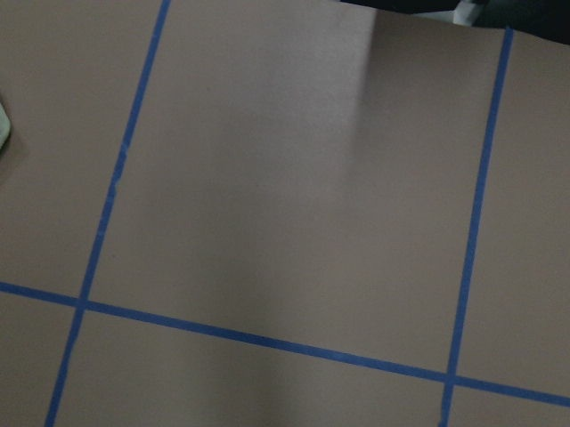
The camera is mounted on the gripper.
Q: Can you tell how far the point at [217, 345] is from the camera? Round it. Answer in a sentence.
A: I'd say 17 inches.
Q: Can you tell how far the point at [337, 110] is from the camera? Round it. Answer in a sentence.
A: I'd say 18 inches.
Q: Can you tell how far the point at [184, 31] is from the camera? Round it. Answer in a sentence.
A: I'd say 19 inches.
Q: Can you tell how far the point at [329, 83] is from the camera? Round it. Answer in a sentence.
A: I'd say 19 inches.
Q: Can you tell how far the point at [383, 80] is from the camera? Round it. Answer in a sentence.
A: I'd say 19 inches.
Q: Can you tell how far the point at [418, 410] is from the camera? Round it. Answer in a sentence.
A: I'd say 17 inches.
Q: What's the depth to the point at [215, 276]? Round it. Answer in a sentence.
A: The depth is 18 inches.
